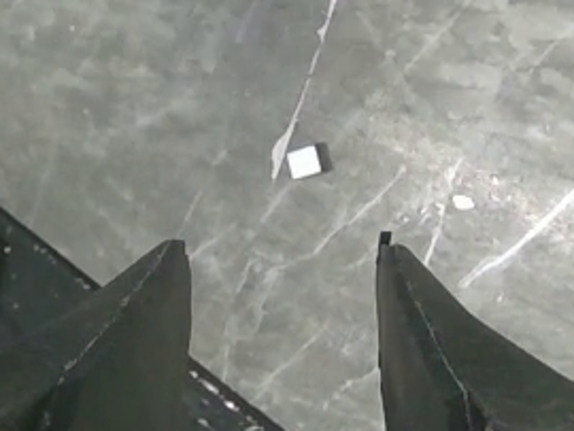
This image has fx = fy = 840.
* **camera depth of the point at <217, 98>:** 38.1cm
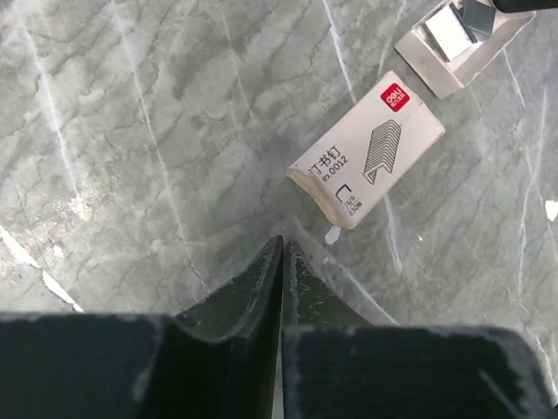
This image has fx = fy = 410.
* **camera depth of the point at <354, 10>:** 15.7cm
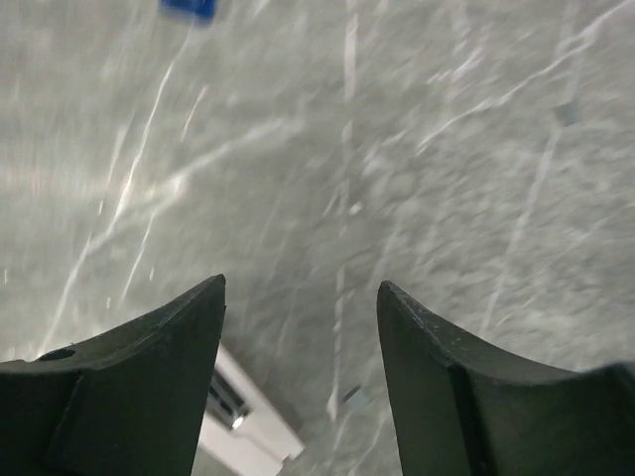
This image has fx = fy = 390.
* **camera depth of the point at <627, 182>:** 35.8cm
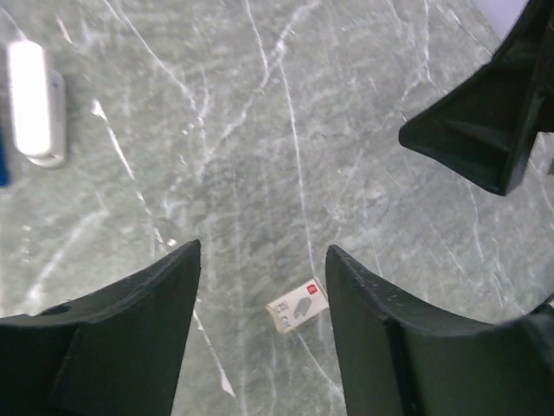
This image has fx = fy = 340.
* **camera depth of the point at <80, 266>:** 30.4cm
